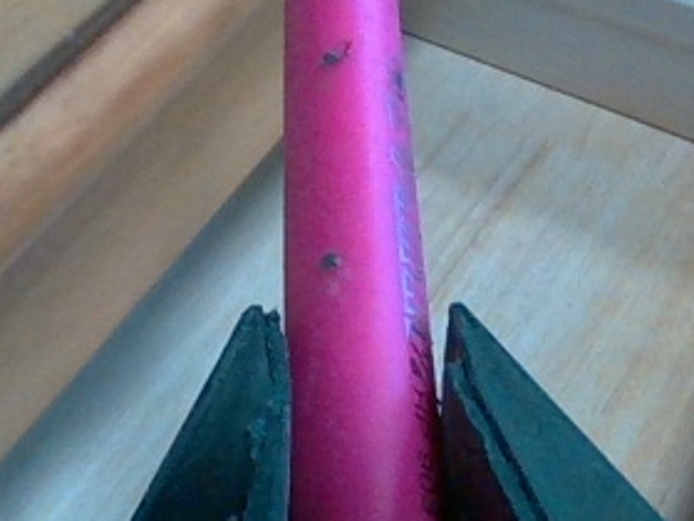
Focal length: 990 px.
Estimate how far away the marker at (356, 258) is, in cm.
10.0
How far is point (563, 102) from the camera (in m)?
0.43
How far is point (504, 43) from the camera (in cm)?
43.2
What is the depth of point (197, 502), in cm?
7.0
